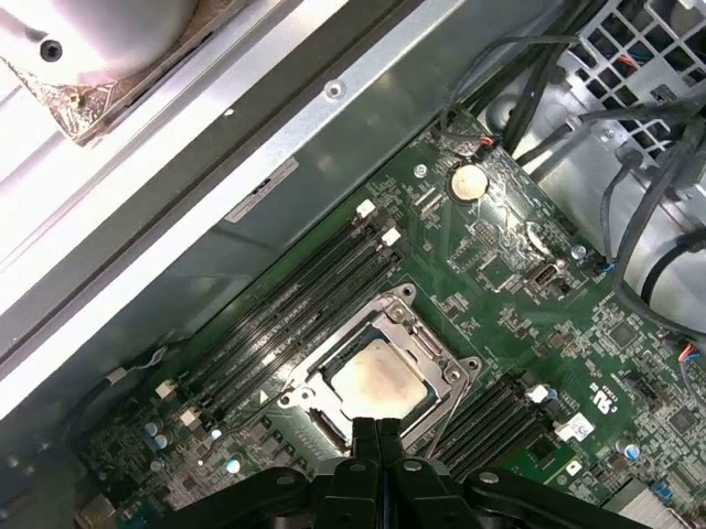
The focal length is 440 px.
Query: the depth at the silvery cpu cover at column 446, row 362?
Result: Roughly 24.6 cm.
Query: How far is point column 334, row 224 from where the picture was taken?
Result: Roughly 25.1 cm.
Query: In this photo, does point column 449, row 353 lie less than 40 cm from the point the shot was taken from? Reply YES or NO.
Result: YES.
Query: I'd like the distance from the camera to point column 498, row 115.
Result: Roughly 26.5 cm.
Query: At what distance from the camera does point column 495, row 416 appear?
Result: Roughly 24.3 cm.
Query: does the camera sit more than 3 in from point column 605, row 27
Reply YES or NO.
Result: YES.
